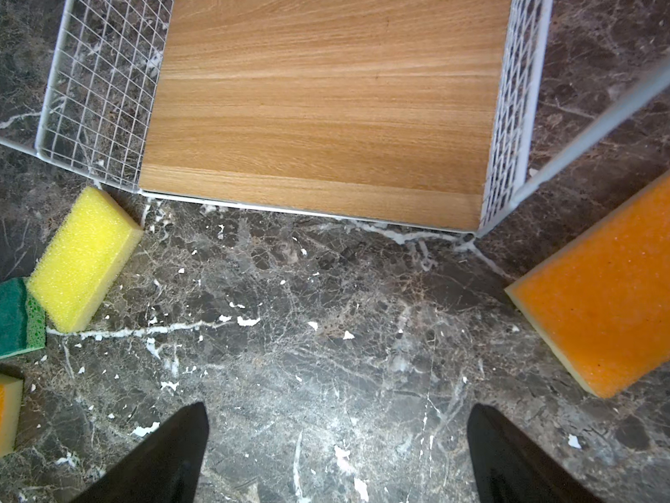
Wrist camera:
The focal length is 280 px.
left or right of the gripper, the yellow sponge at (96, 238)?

left

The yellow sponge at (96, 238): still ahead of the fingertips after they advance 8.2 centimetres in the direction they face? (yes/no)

yes

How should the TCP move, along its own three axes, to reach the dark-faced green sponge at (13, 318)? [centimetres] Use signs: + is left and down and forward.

[31.9, 8.7, 16.9]

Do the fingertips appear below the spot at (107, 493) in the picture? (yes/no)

no

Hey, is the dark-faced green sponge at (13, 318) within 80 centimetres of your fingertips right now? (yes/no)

yes

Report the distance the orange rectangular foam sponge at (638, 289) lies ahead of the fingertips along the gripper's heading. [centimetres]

6.7

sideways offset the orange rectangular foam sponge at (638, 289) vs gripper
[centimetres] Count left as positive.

-16.7

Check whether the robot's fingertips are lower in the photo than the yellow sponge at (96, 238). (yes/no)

yes

